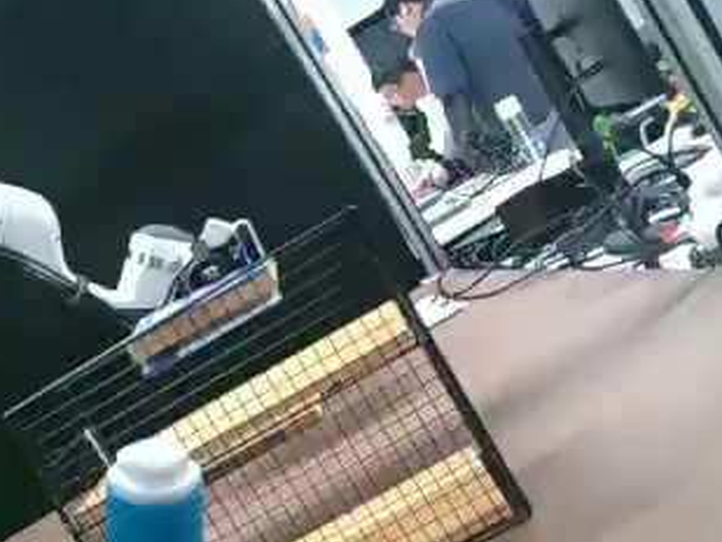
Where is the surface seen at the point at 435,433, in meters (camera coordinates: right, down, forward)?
(0.071, 0.160, 0.904)

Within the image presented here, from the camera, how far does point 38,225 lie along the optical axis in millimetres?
1140

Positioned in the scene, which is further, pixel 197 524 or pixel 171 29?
pixel 171 29

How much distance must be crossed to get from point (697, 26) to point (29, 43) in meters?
1.351

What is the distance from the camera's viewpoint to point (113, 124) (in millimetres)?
1758

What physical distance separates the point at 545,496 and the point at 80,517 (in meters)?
0.340

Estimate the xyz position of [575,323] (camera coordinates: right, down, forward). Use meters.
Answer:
(0.233, 0.060, 1.049)

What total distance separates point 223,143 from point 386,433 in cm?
97.8

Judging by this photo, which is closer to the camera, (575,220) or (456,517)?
(456,517)

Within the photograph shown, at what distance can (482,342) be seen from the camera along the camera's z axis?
1.197m

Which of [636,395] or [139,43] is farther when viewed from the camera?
[139,43]

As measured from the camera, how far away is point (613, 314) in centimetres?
100.2

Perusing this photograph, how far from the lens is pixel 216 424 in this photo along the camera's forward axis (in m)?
0.643

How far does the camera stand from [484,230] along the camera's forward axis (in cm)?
180.4

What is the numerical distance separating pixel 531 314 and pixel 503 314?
9.1cm

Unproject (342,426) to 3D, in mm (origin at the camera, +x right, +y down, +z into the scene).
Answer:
(-24, 189, 1097)

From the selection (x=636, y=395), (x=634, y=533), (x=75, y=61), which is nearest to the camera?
(x=634, y=533)

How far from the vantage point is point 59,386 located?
2.202 feet

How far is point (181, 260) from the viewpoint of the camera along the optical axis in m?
1.026

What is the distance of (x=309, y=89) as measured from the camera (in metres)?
1.848

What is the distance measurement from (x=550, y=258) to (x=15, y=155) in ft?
3.352

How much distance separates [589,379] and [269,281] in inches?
13.07

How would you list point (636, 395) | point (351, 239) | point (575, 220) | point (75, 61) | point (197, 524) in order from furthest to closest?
point (75, 61) → point (575, 220) → point (636, 395) → point (351, 239) → point (197, 524)
